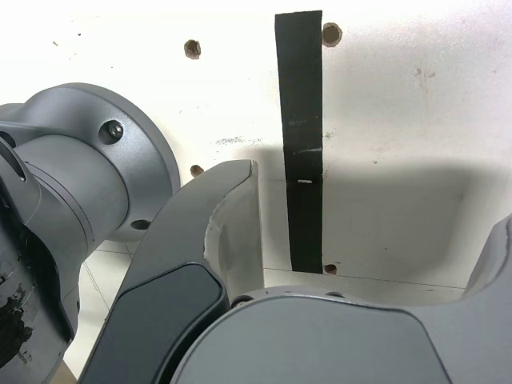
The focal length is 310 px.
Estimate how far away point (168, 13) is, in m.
0.143
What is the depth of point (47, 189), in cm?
13.6
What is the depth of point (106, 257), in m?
0.249
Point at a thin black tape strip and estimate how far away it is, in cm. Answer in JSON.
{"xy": [299, 143], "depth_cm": 16.1}
